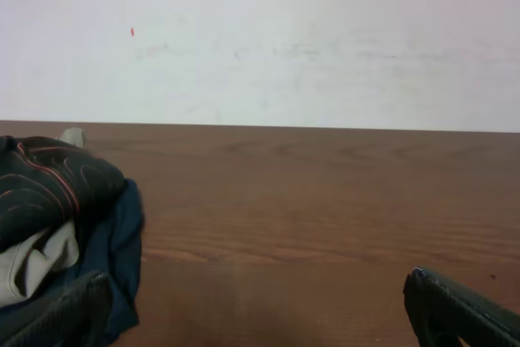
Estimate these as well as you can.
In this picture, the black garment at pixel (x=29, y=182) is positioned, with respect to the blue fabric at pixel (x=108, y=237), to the left.
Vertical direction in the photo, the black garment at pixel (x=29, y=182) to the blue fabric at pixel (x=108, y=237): down.
